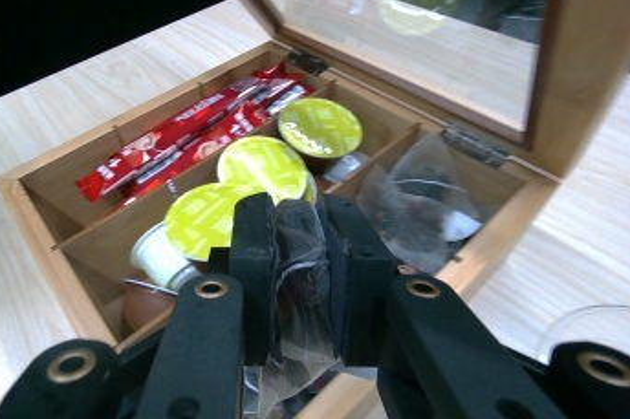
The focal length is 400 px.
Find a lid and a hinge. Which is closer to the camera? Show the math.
Lid: pixel (416, 35), depth ≈ 20.3 cm
Hinge: pixel (473, 145), depth ≈ 22.9 cm
Depths: 20.3 < 22.9
Answer: lid
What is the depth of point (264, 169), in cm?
23.6
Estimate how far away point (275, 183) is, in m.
0.232
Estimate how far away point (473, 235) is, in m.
0.207
